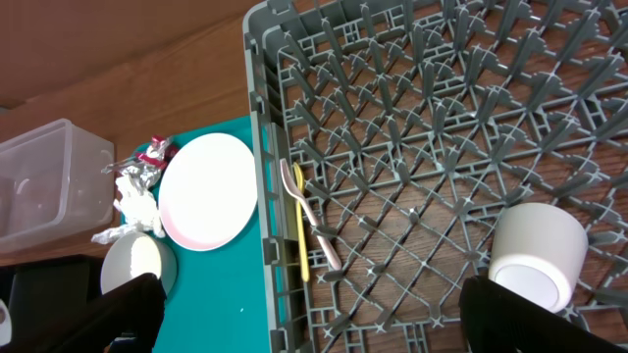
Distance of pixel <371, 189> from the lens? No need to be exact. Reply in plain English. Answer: The camera sees pixel <371, 189> at a depth of 0.42 m.
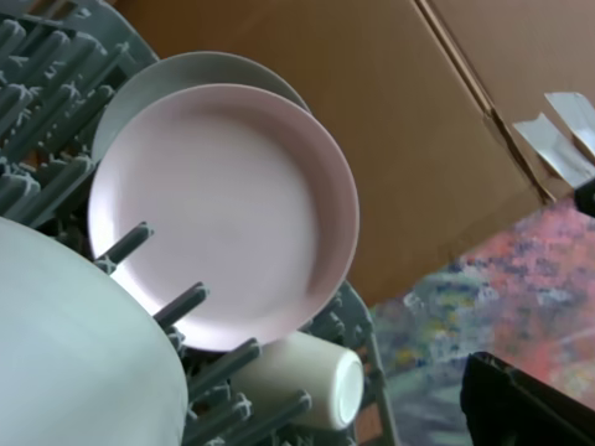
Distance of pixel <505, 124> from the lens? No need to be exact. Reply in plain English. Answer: The camera sees pixel <505, 124> at a depth of 0.76 m.
